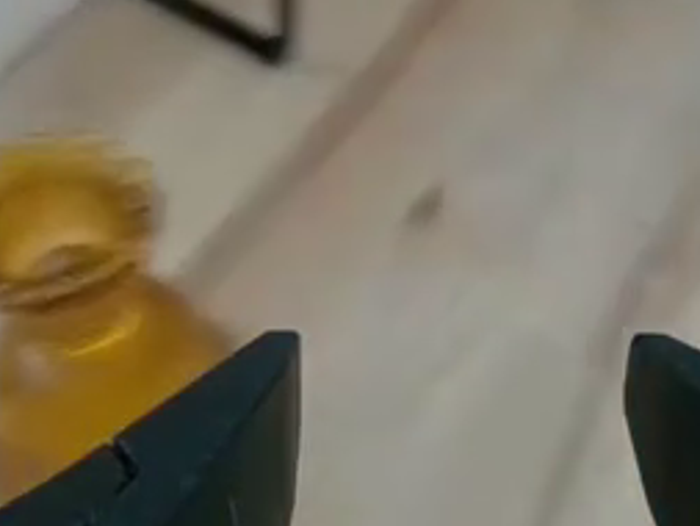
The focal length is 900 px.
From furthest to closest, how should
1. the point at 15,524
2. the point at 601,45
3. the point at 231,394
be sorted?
1. the point at 601,45
2. the point at 231,394
3. the point at 15,524

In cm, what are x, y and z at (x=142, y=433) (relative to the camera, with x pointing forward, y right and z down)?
(7.9, -1.8, 1.5)

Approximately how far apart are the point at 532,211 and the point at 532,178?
1.3cm

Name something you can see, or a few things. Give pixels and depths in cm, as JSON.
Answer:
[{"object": "holder", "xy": [62, 300], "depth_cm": 15.9}]

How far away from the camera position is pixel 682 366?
9.3cm

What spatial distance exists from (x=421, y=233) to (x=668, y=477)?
0.597 ft

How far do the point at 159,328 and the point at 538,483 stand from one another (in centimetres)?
10.7

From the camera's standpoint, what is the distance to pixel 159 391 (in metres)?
0.198

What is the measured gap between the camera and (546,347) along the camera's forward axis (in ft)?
0.837

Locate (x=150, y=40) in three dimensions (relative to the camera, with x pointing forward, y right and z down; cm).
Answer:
(30.7, -6.8, -7.7)

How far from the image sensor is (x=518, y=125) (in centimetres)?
30.0

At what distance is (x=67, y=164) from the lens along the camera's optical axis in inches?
6.46

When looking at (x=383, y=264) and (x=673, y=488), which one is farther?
(x=383, y=264)

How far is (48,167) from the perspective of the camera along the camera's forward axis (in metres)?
0.163

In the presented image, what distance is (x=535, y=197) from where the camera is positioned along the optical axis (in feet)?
0.930

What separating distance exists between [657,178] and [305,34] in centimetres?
13.1

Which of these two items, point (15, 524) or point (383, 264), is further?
point (383, 264)

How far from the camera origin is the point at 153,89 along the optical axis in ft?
0.970
